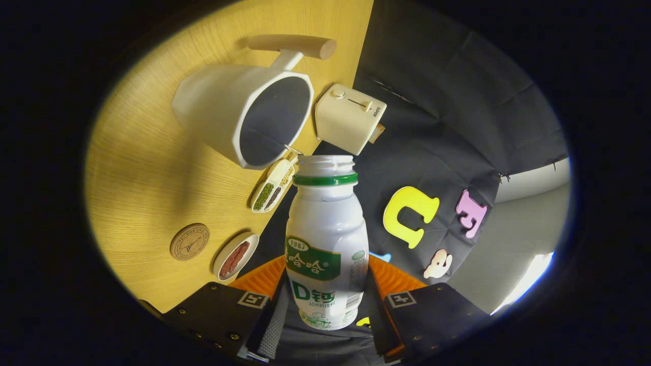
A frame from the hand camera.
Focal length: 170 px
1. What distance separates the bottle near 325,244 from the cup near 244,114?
9 centimeters
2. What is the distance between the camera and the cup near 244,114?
8 centimeters
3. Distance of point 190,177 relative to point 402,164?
87 centimeters
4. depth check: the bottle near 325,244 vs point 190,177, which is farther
point 190,177
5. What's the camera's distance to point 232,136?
8 centimeters
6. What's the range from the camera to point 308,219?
9 centimeters
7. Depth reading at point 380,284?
9 centimeters
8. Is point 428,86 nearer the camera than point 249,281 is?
no
